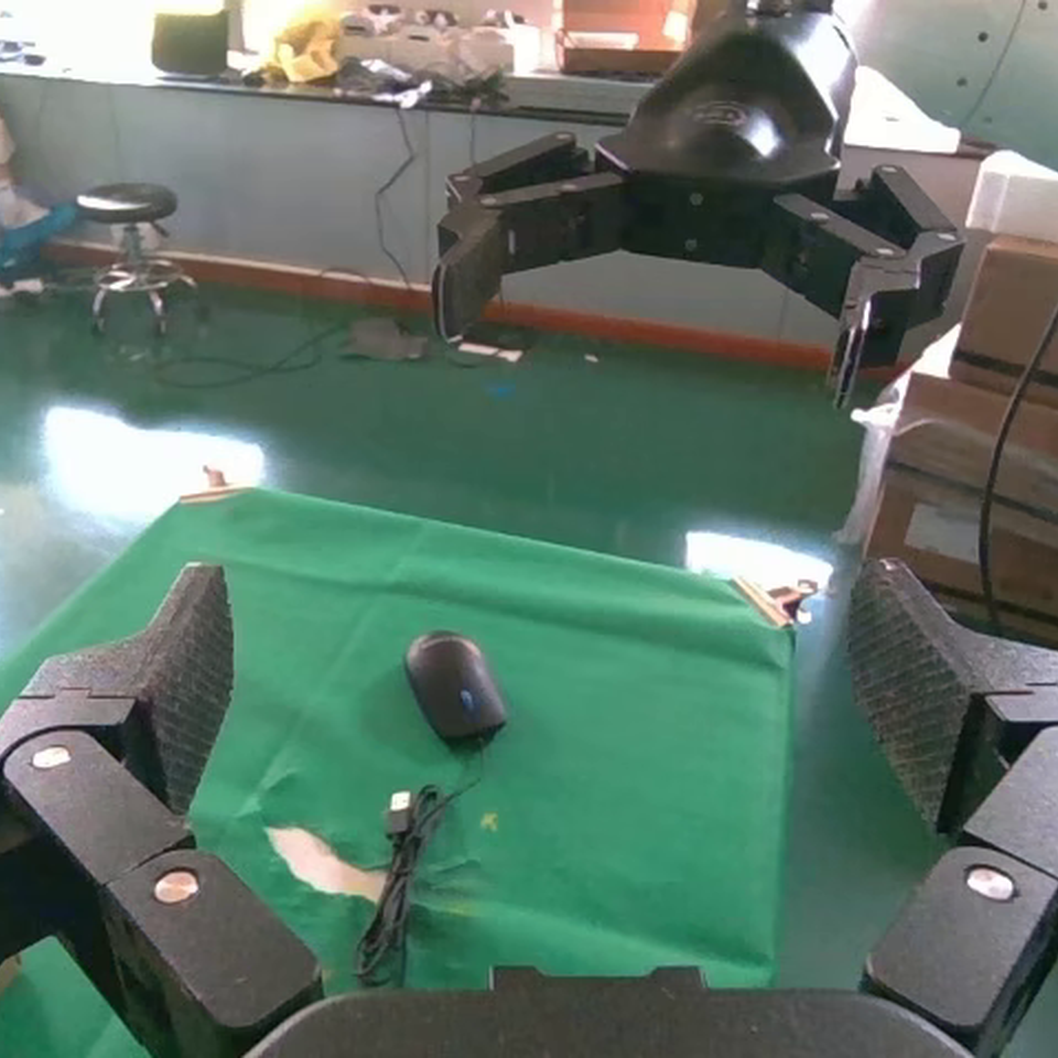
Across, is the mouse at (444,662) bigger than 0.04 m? yes
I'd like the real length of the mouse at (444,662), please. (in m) 0.089 m
